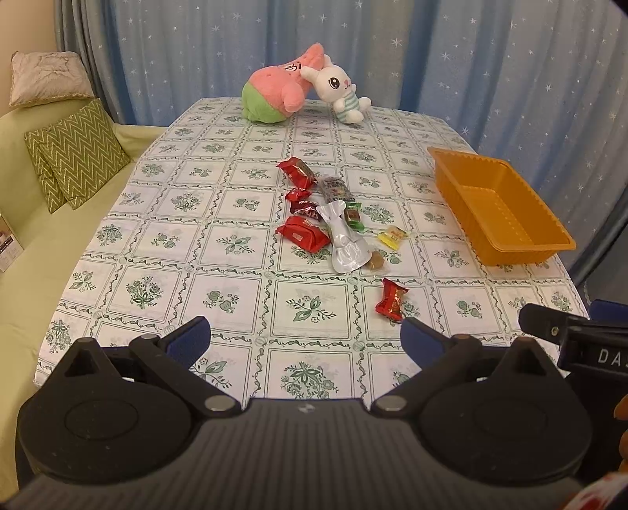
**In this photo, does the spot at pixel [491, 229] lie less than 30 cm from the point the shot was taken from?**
Nope.

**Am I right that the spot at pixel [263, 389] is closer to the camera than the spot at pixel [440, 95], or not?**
Yep.

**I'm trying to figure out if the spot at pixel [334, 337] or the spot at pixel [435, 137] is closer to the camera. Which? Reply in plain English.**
Should be the spot at pixel [334, 337].

